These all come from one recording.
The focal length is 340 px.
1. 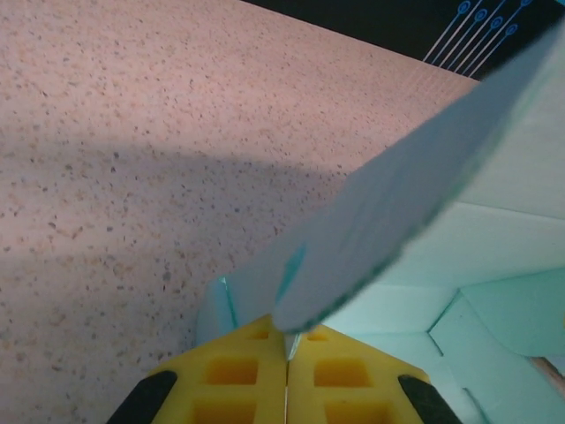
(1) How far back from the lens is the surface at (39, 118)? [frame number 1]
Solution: 20.0 cm
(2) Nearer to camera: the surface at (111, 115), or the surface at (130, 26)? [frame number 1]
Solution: the surface at (111, 115)
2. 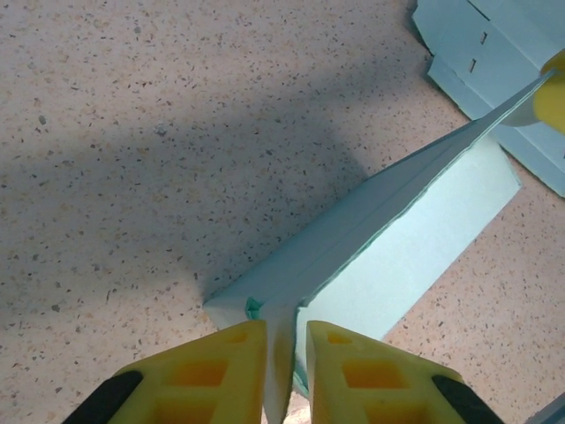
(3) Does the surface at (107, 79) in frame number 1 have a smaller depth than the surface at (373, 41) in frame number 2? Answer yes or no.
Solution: yes
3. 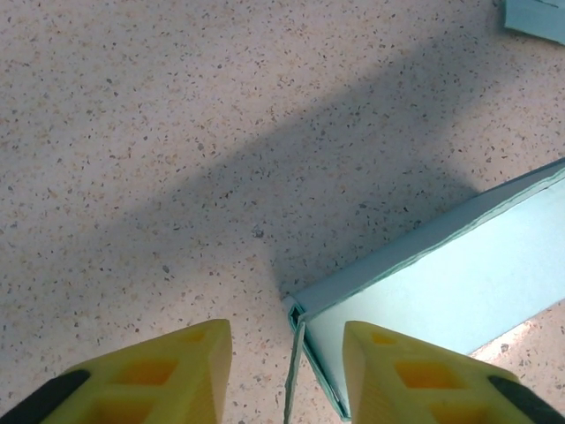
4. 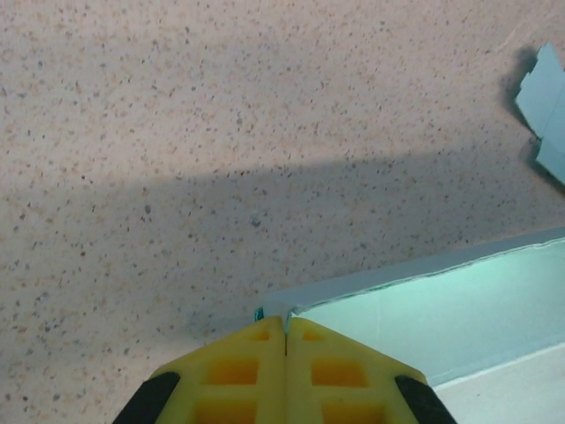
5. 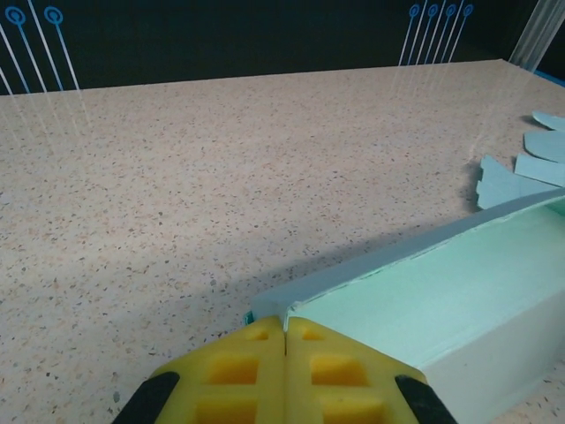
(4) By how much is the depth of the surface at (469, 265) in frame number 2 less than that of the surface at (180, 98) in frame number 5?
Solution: 15.6 cm
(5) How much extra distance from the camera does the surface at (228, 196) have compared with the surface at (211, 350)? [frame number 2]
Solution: 15.2 cm
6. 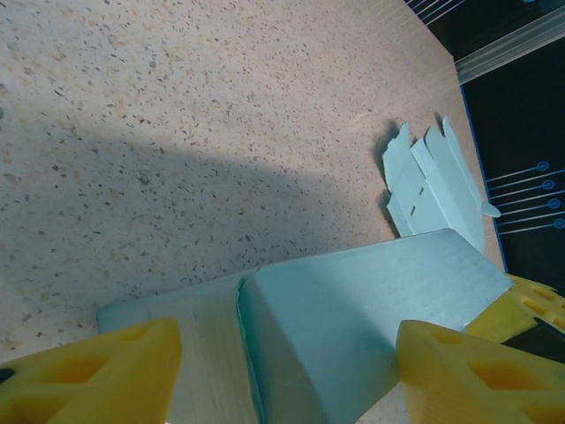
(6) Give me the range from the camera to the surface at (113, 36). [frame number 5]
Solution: 41.9 cm
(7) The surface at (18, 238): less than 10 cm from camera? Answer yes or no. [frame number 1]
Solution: no
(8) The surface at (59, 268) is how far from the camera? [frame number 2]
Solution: 18.2 cm
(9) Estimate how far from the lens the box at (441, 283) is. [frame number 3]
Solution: 12.0 cm
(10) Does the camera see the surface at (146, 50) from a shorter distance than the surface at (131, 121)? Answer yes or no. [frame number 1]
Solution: no
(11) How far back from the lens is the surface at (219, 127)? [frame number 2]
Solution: 23.2 cm
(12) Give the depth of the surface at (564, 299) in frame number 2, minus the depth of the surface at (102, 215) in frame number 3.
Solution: 9.1 cm
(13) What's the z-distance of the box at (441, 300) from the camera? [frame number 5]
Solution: 12.0 cm
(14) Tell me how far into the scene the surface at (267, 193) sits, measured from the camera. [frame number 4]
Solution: 22.2 cm
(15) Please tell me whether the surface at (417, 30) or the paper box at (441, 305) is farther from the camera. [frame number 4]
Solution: the surface at (417, 30)
